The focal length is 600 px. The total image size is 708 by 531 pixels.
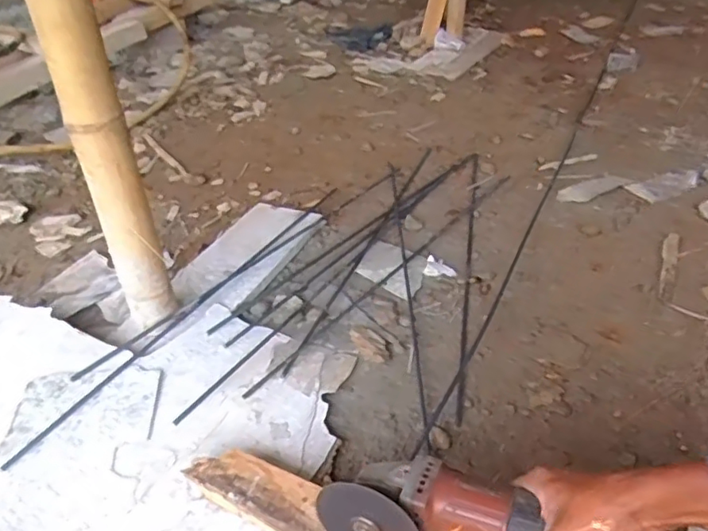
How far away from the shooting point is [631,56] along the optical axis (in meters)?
1.789

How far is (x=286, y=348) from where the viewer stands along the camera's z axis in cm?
90.6

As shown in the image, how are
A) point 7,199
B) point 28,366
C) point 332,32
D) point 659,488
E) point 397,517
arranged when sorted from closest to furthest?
1. point 659,488
2. point 397,517
3. point 28,366
4. point 7,199
5. point 332,32

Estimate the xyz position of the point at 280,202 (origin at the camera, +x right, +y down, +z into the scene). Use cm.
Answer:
(-15.5, -13.3, 126.2)

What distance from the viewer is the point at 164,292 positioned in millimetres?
884

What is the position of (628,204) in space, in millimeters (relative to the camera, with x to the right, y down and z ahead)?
(541, -121, 1182)

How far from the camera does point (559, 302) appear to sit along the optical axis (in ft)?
3.211

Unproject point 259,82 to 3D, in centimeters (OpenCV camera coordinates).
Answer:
(-28.0, -54.0, 177.7)

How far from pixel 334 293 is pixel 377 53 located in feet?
3.941

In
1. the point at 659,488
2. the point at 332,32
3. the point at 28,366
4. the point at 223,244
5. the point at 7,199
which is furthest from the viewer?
the point at 332,32

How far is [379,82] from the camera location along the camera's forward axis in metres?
1.750

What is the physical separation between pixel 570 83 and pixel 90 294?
1.373 m

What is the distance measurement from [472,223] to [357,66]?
891 mm

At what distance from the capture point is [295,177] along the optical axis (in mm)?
1320

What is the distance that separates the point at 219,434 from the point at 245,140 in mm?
869

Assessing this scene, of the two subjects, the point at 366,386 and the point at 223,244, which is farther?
the point at 223,244

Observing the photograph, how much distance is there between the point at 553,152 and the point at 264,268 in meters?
0.738

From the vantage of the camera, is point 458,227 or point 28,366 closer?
point 28,366

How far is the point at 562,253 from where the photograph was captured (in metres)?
1.080

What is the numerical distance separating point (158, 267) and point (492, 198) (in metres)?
0.688

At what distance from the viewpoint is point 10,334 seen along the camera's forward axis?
2.768 ft

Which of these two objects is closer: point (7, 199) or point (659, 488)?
point (659, 488)

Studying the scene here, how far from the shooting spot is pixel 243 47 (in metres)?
1.989
